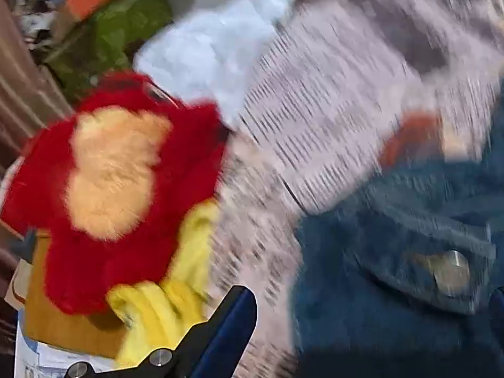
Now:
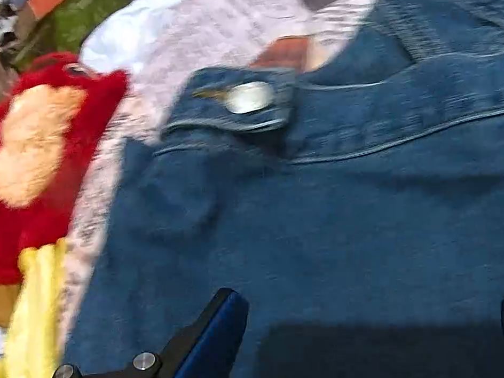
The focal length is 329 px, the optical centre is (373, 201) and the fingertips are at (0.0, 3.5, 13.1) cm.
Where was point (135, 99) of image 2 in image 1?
[250, 144]
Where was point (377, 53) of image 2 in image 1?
out of view
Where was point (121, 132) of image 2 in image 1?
[245, 182]
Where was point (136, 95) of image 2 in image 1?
[249, 139]
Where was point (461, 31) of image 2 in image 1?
out of view
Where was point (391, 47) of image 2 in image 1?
out of view
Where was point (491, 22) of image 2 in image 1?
out of view
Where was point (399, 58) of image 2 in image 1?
out of view
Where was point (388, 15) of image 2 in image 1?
out of view
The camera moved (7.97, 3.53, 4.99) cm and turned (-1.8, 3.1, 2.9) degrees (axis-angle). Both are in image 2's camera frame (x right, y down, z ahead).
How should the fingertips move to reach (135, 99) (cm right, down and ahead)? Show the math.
Same point in image 1: (250, 144)
Lens distortion: too large to triangulate
Estimated depth ≈ 22.4 cm
Right of the camera ≈ -21.0 cm
Down from the camera ≈ -9.0 cm
From the fingertips = (right, down, depth) - fingertips = (-21.0, -9.0, 22.4) - (0.0, 3.5, 13.1) = (-21.0, -12.5, 9.3) cm
Would the fingertips close on that exact spot? no
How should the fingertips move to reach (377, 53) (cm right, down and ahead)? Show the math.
Same point in image 1: out of view, so can't triangulate
Estimated depth ≈ 15.8 cm
Right of the camera ≈ 0.2 cm
Down from the camera ≈ -7.7 cm
From the fingertips = (right, down, depth) - fingertips = (0.2, -7.7, 15.8) - (0.0, 3.5, 13.1) = (0.2, -11.2, 2.7) cm
Would the fingertips close on that exact spot? no
